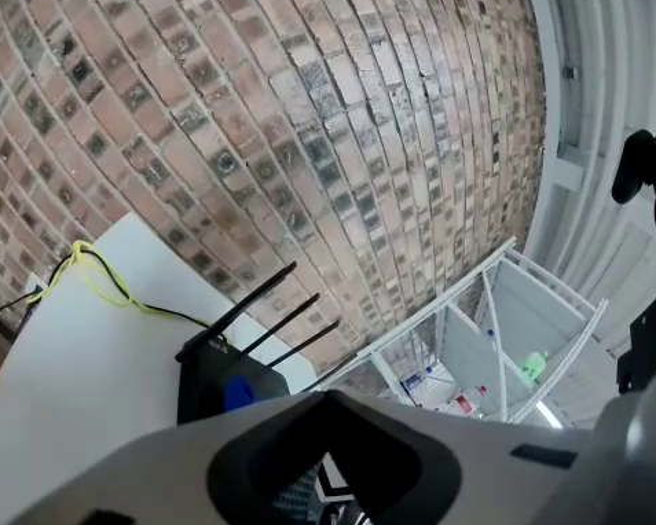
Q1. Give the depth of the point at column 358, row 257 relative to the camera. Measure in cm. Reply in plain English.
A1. From the lens, the point at column 358, row 257 is about 66.6 cm away.

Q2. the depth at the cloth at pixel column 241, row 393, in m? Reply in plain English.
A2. From the viewpoint of this photo, the cloth at pixel column 241, row 393 is 0.229 m away.

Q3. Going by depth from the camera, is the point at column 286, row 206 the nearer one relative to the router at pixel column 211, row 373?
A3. No.

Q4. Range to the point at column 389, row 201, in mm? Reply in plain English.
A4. The distance from the camera to the point at column 389, row 201 is 603 mm.

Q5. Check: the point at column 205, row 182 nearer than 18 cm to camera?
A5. No.

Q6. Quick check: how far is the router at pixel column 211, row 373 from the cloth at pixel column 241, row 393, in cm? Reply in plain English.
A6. The actual distance between the router at pixel column 211, row 373 and the cloth at pixel column 241, row 393 is close to 6.4 cm.

